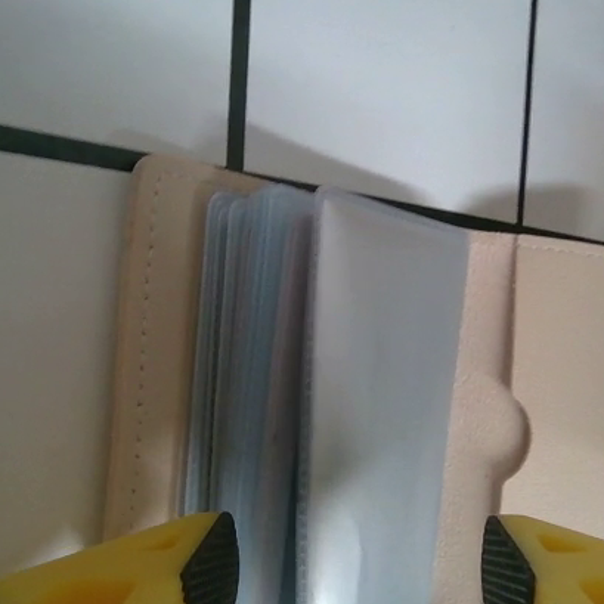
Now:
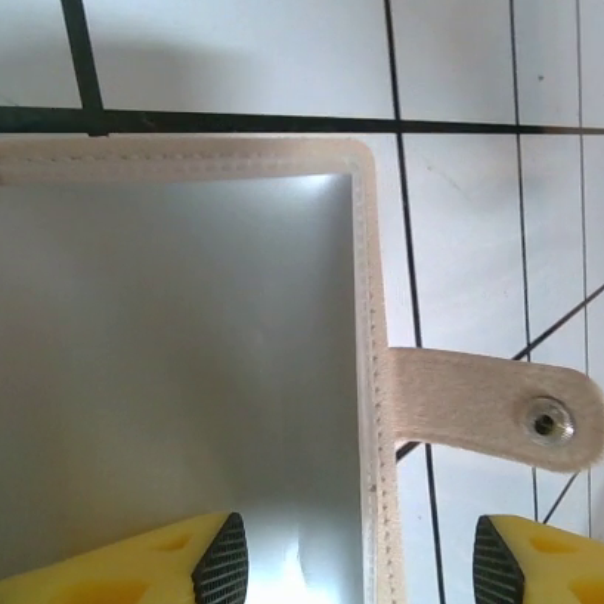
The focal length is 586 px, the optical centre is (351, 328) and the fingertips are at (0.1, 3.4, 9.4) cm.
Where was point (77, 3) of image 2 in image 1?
[524, 166]
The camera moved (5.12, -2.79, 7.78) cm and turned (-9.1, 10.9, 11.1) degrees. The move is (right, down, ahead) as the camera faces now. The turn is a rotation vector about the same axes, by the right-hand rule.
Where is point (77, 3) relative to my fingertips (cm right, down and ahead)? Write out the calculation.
Match in image 1: (524, 166)
Lens distortion: small
Without the rotation = (524, 166) rotated by (9.1, -10.9, -11.1) degrees = (371, 47)
Parallax in x = 371 - 77 = 294 px
Pixels from centre = 371 - 351 = 20 px
Depth = (focal length · move right - pixels from centre · move ahead) / parallax = (586 · 5.12 - 20 · 7.78) / 294 = (3000.32 - 155.6) / 294 = 2844.72 / 294 = 9.7 cm
Right of the camera = (x - centre x) · depth / focal length = (77 - 351) · 9.7 / 586 = -4.5 cm
Down from the camera = (y - centre y) · depth / focal length = (3 - 328) · 9.7 / 586 = -5.4 cm
From the fingertips = (right, down, depth) - fingertips = (-4.5, -5.4, 9.7) - (0.1, 3.4, 9.4) = (-4.6, -8.8, 0.3) cm
Would the fingertips close on that exact spot? no
